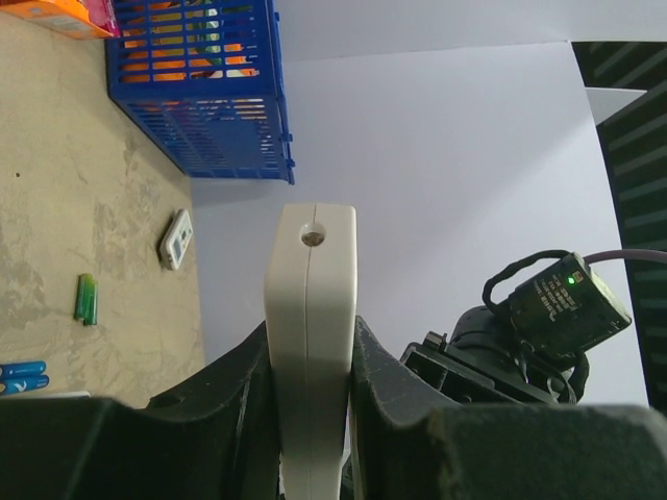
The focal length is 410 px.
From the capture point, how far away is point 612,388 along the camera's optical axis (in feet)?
2.76

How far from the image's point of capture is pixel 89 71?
439 millimetres

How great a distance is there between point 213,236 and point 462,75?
665 millimetres

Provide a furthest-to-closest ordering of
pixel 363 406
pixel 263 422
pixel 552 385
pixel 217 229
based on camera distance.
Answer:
pixel 217 229, pixel 552 385, pixel 263 422, pixel 363 406

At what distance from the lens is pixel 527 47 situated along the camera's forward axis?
94.2 cm

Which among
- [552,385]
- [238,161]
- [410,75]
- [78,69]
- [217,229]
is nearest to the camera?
[552,385]

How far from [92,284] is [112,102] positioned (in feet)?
0.79

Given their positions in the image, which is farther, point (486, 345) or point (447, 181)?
point (447, 181)

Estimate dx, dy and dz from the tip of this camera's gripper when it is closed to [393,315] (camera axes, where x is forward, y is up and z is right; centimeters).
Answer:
(70.0, -10.4, 11.9)

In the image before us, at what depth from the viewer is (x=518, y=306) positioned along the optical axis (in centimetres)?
28.2

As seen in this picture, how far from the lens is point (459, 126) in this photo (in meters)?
0.91

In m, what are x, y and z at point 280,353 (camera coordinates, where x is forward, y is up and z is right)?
(0.094, -0.023, -0.014)

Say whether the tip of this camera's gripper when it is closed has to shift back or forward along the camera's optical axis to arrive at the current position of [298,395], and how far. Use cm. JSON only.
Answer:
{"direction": "back", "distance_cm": 4.7}

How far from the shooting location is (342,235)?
95mm

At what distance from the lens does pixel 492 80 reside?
0.93 metres

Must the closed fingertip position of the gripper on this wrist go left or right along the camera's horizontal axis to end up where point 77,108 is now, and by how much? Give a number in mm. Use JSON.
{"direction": "left", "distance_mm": 257}

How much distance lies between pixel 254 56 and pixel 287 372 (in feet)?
1.51

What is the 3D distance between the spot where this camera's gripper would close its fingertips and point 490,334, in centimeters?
17.8

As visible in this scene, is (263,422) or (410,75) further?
(410,75)

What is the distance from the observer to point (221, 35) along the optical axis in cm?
47.8

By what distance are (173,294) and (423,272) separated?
49.3 centimetres

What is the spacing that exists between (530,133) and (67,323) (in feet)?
3.07

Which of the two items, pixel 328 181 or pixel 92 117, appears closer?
pixel 92 117

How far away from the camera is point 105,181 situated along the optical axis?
1.479 feet

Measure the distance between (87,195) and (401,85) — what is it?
0.72 metres

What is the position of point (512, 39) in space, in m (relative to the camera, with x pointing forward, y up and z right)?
(0.920, 0.490, 0.394)

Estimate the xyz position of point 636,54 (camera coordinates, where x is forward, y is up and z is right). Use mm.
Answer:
(2442, 1208, 1800)
